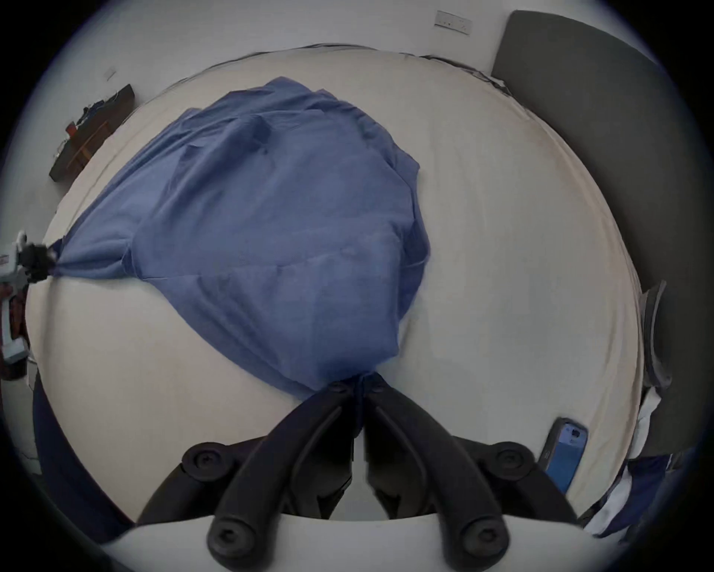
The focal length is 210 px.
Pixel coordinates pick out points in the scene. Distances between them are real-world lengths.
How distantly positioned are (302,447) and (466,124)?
38.9 centimetres

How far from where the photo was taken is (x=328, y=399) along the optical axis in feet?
0.274

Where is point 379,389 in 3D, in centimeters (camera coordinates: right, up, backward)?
(1.1, -4.8, -9.1)

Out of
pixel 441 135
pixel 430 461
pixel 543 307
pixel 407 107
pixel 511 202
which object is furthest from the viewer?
pixel 407 107

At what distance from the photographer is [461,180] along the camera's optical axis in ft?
0.565

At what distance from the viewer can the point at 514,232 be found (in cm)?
15.4

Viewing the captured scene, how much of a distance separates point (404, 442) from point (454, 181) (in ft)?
0.673

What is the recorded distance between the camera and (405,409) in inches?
2.88

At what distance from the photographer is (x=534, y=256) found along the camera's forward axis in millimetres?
148

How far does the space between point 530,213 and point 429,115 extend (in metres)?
0.194

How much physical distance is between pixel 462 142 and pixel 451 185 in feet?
0.333

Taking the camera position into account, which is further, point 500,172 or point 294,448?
point 500,172

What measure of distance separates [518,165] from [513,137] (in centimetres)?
12.1

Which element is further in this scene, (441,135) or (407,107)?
(407,107)

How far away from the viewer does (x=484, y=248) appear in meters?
0.149

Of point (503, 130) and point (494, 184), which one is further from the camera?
point (503, 130)

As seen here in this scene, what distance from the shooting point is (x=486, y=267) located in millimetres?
144

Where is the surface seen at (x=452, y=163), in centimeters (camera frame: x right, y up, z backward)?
(9.9, 12.7, -18.1)

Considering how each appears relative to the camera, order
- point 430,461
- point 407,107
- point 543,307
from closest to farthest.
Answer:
point 430,461 → point 543,307 → point 407,107

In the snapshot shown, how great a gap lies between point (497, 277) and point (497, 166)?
157 mm

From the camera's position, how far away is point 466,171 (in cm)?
17.8

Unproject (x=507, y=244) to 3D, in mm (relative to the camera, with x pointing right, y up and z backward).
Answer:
(129, 36, -150)

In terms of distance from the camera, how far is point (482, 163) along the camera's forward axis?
188mm
